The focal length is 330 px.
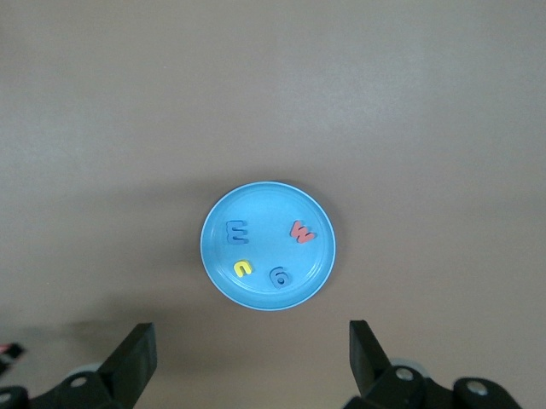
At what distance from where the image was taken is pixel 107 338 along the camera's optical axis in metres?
0.553

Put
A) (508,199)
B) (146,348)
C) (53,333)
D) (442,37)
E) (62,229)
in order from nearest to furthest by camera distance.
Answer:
(146,348), (442,37), (508,199), (62,229), (53,333)

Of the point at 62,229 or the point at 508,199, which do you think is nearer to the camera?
the point at 508,199

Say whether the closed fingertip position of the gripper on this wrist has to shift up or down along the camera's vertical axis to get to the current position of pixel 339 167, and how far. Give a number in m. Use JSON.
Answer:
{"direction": "up", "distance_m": 0.115}

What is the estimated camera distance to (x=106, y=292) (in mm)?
536

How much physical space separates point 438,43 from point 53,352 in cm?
77.4

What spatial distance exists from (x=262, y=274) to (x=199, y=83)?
0.970 ft

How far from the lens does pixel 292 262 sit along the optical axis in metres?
0.504

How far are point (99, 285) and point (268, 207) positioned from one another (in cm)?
30.8

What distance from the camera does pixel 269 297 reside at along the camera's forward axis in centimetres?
51.1

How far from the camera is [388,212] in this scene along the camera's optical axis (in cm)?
48.6

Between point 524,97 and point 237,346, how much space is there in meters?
0.561

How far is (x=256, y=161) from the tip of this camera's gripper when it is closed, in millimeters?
341

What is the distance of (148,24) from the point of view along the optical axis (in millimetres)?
450

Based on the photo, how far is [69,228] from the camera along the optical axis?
51.7 centimetres

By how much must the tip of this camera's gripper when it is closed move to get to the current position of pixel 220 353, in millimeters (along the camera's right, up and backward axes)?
(-80, -186, -384)

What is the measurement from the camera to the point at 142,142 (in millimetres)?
484

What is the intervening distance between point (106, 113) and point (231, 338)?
1.310 ft

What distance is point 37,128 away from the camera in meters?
0.487

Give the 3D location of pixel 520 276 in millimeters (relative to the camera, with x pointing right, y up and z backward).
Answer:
(373, -107, -495)

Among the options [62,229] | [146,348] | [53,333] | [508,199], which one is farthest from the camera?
[53,333]

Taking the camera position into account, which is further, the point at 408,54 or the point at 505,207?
the point at 505,207

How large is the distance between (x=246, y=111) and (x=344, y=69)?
146 mm

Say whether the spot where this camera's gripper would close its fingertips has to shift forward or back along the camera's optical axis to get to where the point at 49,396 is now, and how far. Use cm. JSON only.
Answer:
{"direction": "back", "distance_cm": 6.2}

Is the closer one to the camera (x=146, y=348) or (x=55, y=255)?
(x=146, y=348)

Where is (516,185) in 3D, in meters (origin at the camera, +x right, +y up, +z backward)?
(0.346, 0.029, -0.469)

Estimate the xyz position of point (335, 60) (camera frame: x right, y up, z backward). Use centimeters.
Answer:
(8.3, 19.9, -44.7)
